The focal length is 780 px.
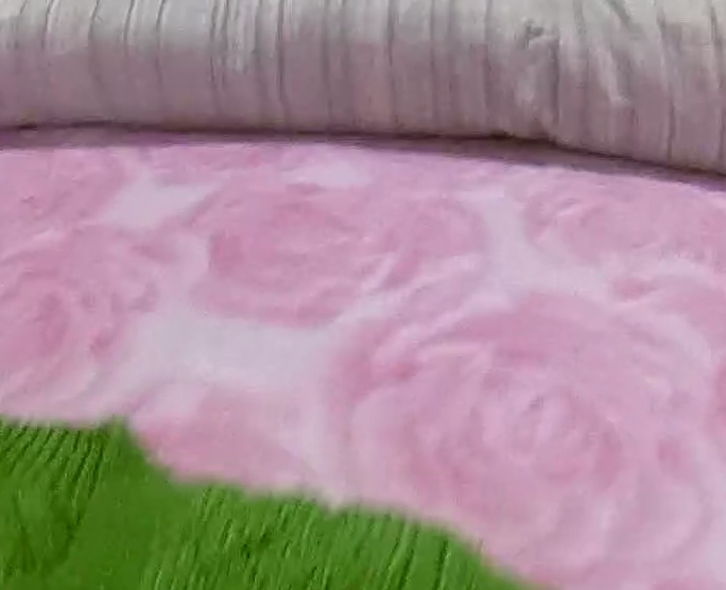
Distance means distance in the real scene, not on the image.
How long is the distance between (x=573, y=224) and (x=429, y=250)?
62 mm

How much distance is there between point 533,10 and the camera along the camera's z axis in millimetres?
343

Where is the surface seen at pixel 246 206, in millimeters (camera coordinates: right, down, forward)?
(-45, -36, 311)

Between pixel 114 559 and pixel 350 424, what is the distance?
7.3 centimetres

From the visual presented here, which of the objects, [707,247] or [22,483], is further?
[707,247]

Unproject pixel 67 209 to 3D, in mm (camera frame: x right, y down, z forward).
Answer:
(-124, -40, 319)

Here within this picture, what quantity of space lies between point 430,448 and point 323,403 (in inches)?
1.26

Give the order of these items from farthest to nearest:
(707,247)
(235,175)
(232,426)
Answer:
(235,175) → (707,247) → (232,426)

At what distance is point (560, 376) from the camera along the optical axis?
0.213 m

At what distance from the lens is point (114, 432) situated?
182 millimetres

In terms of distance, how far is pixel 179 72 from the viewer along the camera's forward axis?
0.385m

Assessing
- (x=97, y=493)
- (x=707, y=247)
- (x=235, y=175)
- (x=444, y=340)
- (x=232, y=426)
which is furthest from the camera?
(x=235, y=175)

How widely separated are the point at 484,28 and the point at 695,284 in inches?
6.19

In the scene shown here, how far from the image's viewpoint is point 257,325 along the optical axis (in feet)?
0.777

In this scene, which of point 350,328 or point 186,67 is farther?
point 186,67

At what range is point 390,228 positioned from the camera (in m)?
0.292

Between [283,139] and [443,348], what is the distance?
191 mm

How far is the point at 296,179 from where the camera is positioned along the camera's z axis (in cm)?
33.4

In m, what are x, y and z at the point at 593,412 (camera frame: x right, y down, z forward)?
(0.061, 0.029, 0.199)

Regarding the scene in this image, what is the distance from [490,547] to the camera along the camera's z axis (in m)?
0.160

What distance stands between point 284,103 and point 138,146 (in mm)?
76

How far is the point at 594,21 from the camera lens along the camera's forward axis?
336mm

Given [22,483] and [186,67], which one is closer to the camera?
[22,483]
